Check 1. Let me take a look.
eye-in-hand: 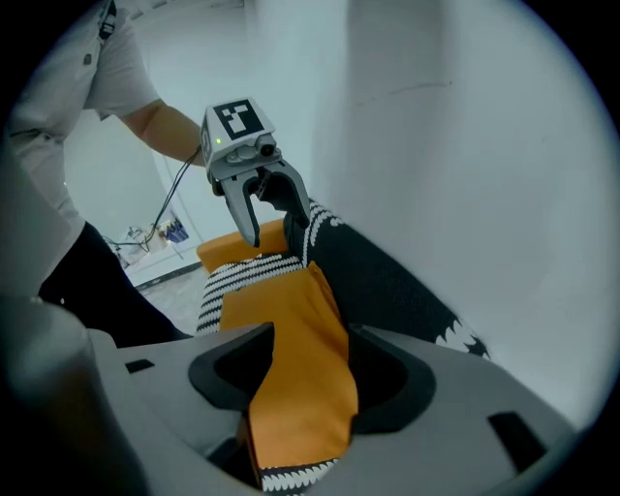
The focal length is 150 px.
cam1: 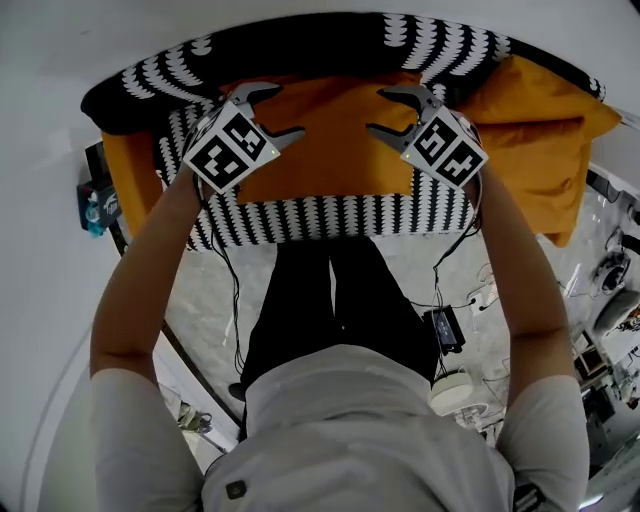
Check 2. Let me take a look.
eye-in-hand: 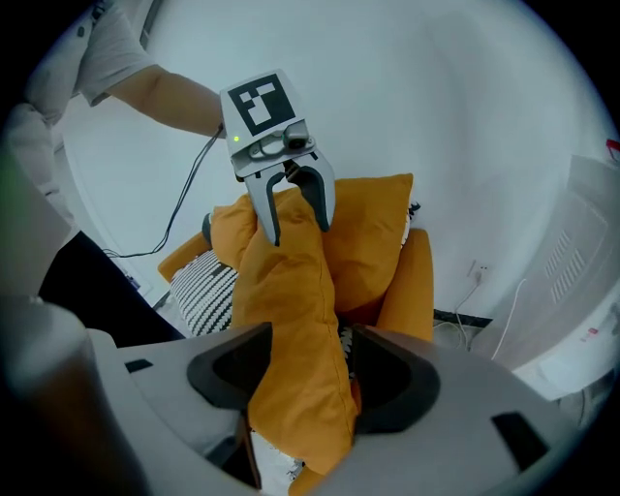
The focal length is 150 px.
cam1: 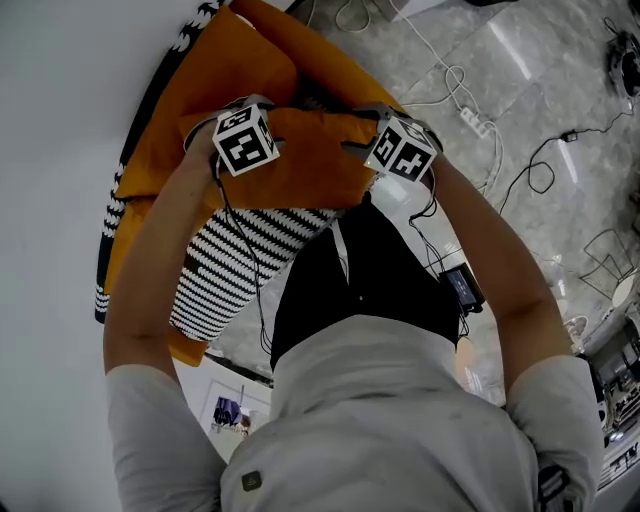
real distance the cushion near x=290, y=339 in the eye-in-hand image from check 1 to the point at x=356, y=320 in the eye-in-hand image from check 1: 16.0 cm
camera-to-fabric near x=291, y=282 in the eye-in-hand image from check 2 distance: 22.9 cm
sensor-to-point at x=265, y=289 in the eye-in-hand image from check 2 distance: 23.2 cm
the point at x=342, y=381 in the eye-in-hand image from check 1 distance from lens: 22.9 cm
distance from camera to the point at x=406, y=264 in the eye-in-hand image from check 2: 29.3 cm
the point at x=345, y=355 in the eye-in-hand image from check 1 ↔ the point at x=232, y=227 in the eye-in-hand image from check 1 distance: 148.7 cm
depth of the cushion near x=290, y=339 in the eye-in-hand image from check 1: 30.4 cm
